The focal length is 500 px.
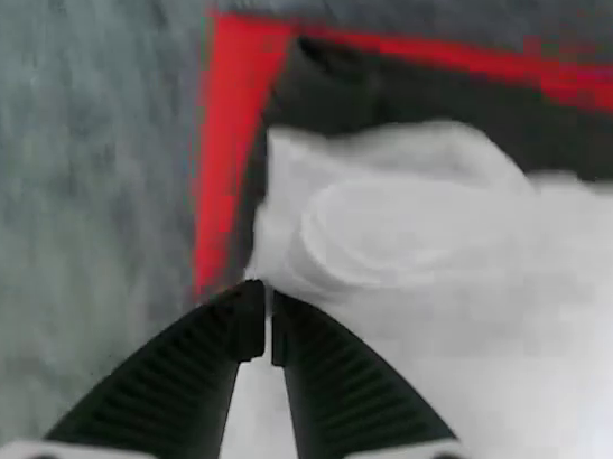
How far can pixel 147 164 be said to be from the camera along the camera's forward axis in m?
0.165

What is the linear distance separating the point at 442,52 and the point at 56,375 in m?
0.173

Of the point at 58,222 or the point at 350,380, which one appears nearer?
the point at 350,380

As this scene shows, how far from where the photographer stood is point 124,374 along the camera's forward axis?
9.4cm

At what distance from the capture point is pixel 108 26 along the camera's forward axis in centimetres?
15.4

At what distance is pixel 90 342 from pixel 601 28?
203 millimetres

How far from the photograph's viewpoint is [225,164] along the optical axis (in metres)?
0.161

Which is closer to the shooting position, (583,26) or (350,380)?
(350,380)

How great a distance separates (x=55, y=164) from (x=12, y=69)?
0.031 meters

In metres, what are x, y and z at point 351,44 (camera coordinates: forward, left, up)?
(0.148, -0.013, 0.055)

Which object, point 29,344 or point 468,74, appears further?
point 29,344

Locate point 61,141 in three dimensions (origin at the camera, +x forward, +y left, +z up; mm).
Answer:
(162, 79, 28)

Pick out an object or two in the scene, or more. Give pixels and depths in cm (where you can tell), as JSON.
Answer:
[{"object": "dark shirt", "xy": [380, 96]}, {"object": "red shirt", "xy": [235, 114], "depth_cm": 15.8}, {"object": "white shirt", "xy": [436, 235]}]

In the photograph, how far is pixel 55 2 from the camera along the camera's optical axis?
151 millimetres

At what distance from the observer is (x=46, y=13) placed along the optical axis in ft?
0.498

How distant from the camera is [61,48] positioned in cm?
15.5

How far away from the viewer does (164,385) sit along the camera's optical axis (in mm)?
94

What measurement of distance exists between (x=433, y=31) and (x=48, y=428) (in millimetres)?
196
